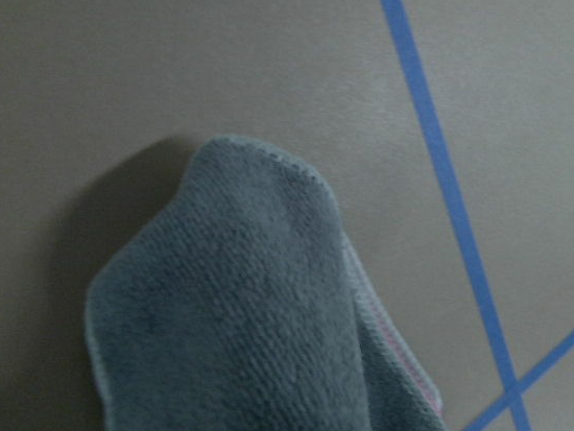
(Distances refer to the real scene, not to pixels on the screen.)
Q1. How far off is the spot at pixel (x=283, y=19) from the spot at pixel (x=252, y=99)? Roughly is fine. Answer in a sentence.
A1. A straight line from the spot at pixel (x=252, y=99) to the spot at pixel (x=283, y=19) would be 3 centimeters long.

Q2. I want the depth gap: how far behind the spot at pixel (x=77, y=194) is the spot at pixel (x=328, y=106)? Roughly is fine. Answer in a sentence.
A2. From the viewpoint, the spot at pixel (x=328, y=106) is farther than the spot at pixel (x=77, y=194) by approximately 3 centimeters.

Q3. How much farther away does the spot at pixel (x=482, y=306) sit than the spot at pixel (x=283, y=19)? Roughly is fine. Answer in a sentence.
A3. Relative to the camera, the spot at pixel (x=482, y=306) is deeper than the spot at pixel (x=283, y=19) by 7 centimeters.

